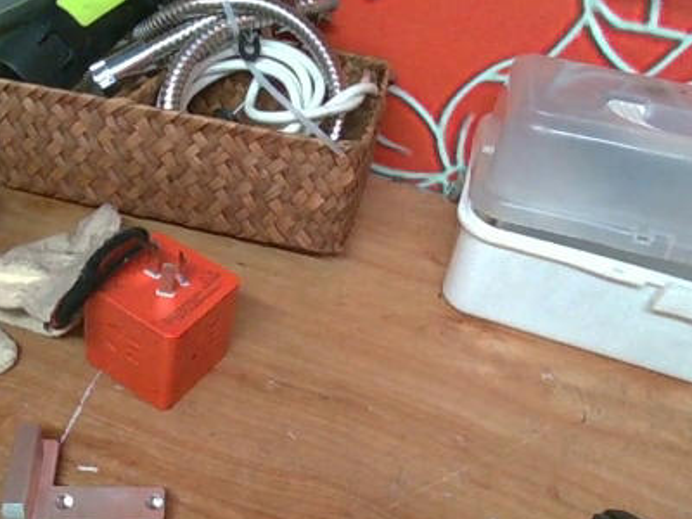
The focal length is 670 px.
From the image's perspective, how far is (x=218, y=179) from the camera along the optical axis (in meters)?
0.435

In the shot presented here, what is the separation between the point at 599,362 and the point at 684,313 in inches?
2.39

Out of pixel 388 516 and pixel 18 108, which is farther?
pixel 18 108

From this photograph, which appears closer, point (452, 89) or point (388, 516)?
point (388, 516)

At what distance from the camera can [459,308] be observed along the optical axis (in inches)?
17.93

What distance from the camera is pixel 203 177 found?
43.5 centimetres

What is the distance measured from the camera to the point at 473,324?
453mm

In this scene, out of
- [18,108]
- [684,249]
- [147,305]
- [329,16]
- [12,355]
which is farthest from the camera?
[329,16]

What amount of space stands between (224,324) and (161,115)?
0.147 metres

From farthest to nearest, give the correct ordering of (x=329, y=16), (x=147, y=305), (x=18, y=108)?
(x=329, y=16) > (x=18, y=108) > (x=147, y=305)

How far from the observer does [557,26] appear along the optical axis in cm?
53.4

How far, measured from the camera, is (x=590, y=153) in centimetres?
38.7

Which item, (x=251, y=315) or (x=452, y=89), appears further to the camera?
(x=452, y=89)

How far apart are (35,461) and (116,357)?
0.070m

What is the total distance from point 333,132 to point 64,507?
28.3 centimetres

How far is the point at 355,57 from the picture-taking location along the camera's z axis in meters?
0.564

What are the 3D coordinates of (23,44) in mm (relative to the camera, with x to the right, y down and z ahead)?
(-209, -140, 423)

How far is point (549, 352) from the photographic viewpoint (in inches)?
17.52

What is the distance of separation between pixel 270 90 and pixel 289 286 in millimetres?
132

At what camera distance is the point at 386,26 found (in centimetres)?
56.2

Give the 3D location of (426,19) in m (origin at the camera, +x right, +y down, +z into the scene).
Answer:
(0.061, -0.186, 0.553)

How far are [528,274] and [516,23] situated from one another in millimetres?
220

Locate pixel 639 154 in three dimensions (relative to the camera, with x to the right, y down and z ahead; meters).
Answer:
(0.154, -0.054, 0.383)
